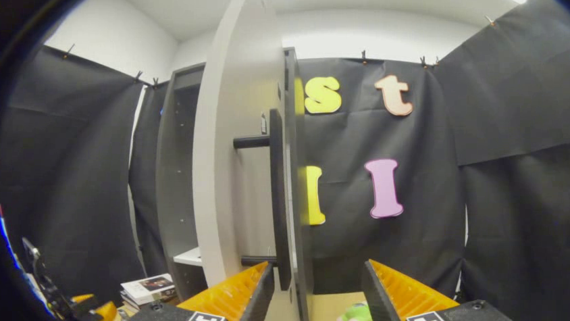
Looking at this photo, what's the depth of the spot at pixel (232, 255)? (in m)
The z-distance from the camera to the spot at pixel (232, 255) is 0.130 m.
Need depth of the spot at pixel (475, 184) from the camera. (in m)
The estimated depth of the spot at pixel (475, 184) from the camera is 0.681 m.
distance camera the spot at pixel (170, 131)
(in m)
The estimated depth of the spot at pixel (170, 131) from the camera is 0.559 m.
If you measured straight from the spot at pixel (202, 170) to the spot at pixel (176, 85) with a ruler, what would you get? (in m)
The estimated distance from the spot at pixel (176, 85) to the spot at pixel (202, 170) is 0.568 m.
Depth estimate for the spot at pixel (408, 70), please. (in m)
The depth at the spot at pixel (408, 70) is 0.945 m.
